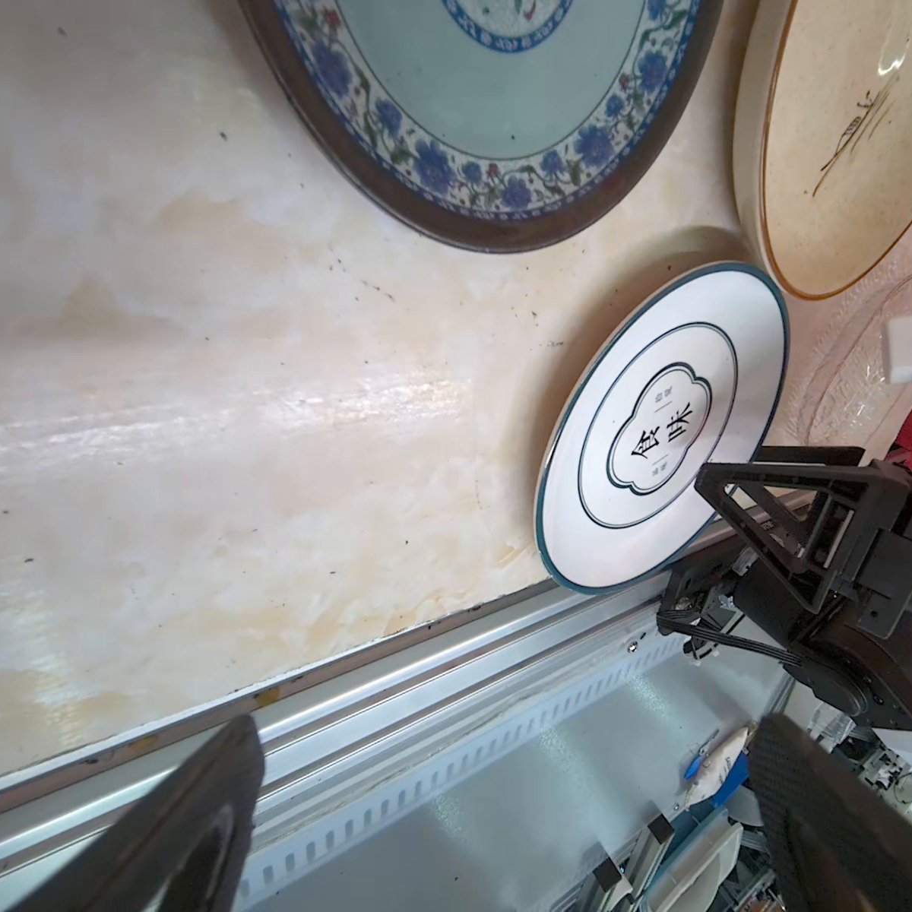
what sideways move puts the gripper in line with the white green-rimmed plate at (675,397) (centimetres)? Should be 9.2 cm right.
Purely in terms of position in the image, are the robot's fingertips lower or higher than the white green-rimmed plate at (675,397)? In the image, the robot's fingertips appear lower than the white green-rimmed plate at (675,397).
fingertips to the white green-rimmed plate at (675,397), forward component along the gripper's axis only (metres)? 0.193 m or so.
